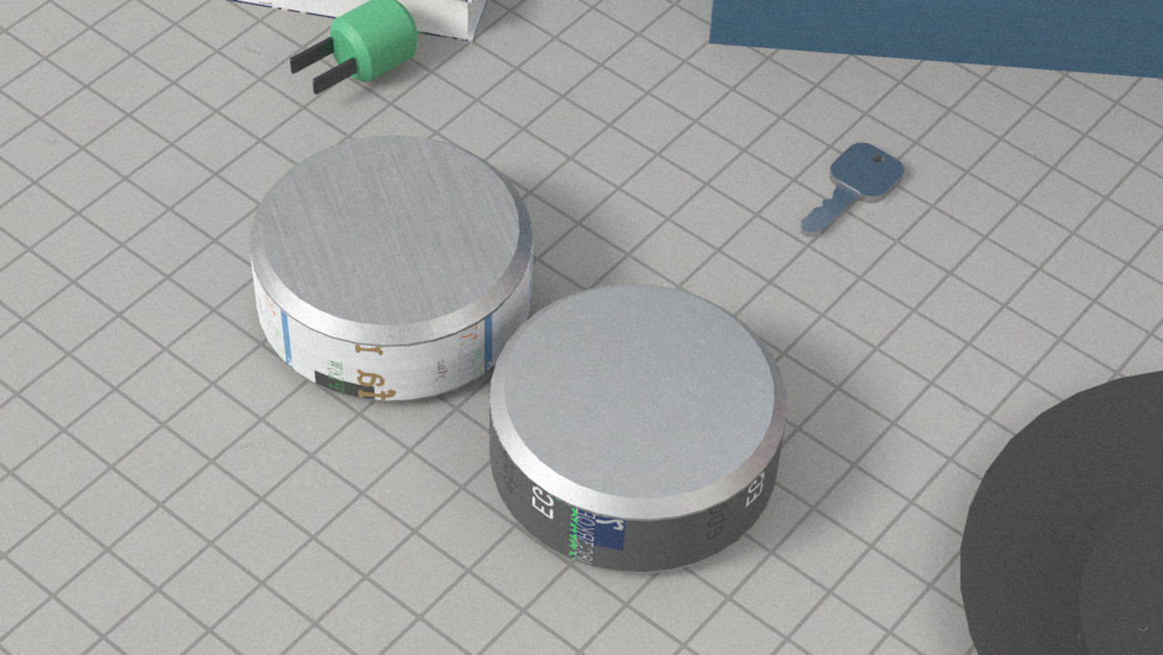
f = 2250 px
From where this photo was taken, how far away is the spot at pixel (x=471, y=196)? That's 0.685 metres.
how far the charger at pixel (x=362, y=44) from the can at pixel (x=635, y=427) Best guess: 0.191 metres.
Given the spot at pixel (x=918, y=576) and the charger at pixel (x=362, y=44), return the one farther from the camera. The charger at pixel (x=362, y=44) is the more distant one.
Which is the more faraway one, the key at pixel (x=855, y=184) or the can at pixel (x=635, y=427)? The key is deeper.
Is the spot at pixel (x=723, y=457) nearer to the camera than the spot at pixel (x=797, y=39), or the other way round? The closer one is the spot at pixel (x=723, y=457).
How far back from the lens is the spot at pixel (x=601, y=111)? 0.759 metres from the camera.
